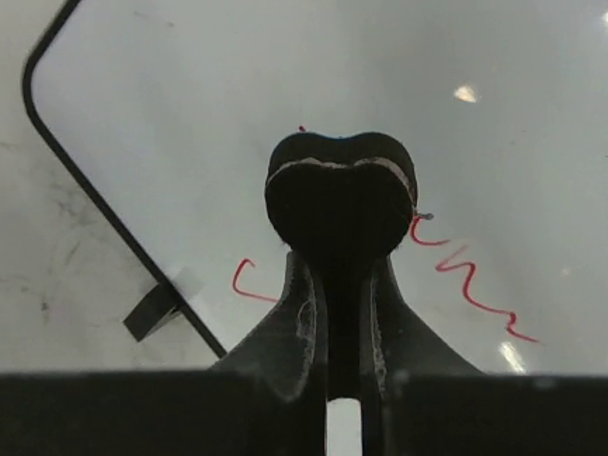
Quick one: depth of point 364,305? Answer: roughly 10.8 cm
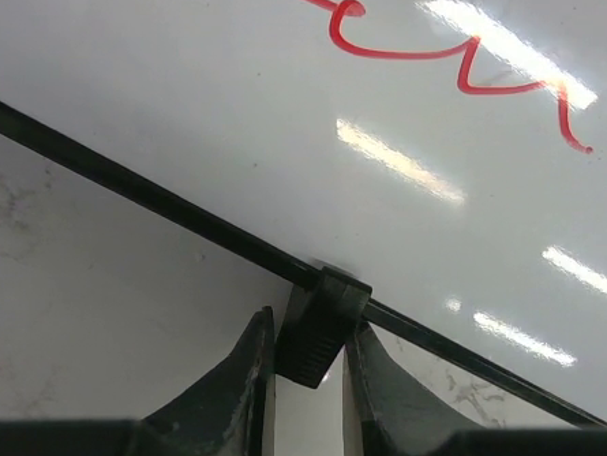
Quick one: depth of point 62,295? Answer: roughly 13.4 cm
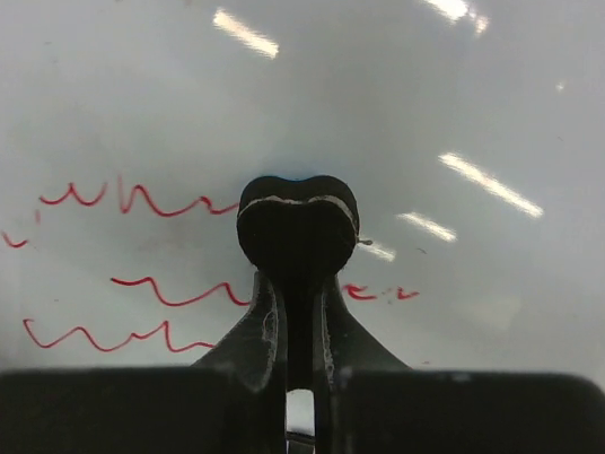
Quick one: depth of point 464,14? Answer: roughly 12.4 cm
